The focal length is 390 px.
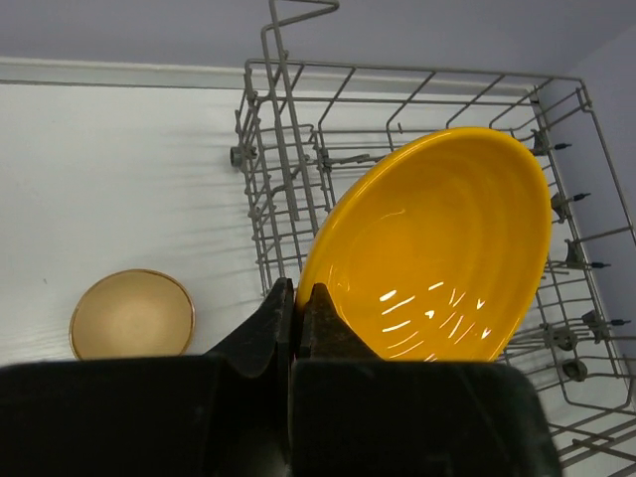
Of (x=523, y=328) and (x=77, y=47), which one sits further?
(x=523, y=328)

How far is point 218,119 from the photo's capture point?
527mm

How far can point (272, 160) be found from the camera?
1.718ft

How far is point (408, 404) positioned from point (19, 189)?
0.533 meters

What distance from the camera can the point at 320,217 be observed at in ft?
1.713

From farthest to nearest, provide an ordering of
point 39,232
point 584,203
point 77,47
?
point 584,203
point 77,47
point 39,232

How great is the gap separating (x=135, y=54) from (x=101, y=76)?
51 millimetres

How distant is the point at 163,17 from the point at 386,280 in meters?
0.445

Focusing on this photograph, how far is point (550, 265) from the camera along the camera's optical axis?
0.612m

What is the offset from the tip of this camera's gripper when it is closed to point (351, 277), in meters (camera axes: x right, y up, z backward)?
(0.019, 0.002, -0.019)

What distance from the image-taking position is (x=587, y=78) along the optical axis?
27.82 inches

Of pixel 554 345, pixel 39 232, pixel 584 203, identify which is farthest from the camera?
pixel 584 203

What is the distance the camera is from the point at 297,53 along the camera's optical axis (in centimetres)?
55.2

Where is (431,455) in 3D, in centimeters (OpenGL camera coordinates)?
(0.8, -1.6, -2.9)

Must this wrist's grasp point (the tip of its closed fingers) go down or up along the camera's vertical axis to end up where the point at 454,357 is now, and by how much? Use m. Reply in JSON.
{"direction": "down", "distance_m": 0.039}

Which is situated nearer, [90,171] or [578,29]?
[90,171]

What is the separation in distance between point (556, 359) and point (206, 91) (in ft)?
2.107

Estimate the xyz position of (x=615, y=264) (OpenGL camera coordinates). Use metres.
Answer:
(0.530, -0.037, -0.692)

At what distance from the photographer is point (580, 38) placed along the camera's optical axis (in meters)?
0.635

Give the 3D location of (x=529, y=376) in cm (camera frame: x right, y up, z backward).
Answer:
(30.5, -19.4, -56.5)

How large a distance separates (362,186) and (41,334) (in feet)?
1.417

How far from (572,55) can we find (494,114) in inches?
6.87

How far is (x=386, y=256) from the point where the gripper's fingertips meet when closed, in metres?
0.046

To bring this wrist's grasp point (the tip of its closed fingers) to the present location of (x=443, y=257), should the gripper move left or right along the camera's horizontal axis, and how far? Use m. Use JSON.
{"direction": "right", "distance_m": 0.065}

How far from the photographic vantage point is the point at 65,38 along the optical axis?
0.454 meters

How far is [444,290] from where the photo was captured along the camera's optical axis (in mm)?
191

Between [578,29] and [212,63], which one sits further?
[578,29]
